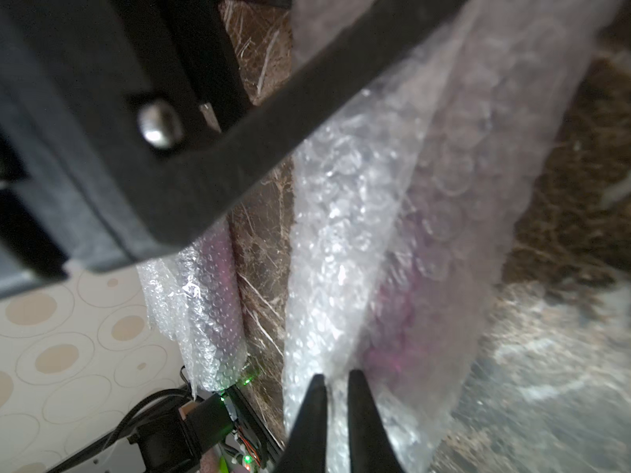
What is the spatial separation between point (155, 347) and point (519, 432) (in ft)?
2.489

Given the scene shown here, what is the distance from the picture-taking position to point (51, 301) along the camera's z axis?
1.714ft

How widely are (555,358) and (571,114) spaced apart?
3.12 inches

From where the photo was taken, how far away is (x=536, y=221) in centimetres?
8.5

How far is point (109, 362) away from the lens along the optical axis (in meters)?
0.620

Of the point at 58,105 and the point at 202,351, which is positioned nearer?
the point at 58,105

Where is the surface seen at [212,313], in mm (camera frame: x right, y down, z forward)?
(-104, 73, 283)

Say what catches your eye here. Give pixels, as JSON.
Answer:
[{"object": "purple bottle", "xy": [390, 327]}]

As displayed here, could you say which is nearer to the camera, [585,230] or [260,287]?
[585,230]

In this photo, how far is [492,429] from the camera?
0.117 metres

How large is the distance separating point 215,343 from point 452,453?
0.238 meters

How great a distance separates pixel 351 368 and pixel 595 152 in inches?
3.92

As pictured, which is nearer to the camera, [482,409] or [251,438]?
[482,409]

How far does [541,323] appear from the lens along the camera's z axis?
9.1cm

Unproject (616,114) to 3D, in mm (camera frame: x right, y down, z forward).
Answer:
(82, -31, 65)

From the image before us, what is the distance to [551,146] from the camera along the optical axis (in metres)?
0.077

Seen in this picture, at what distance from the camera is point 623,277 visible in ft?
0.236

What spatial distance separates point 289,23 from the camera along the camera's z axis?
149mm
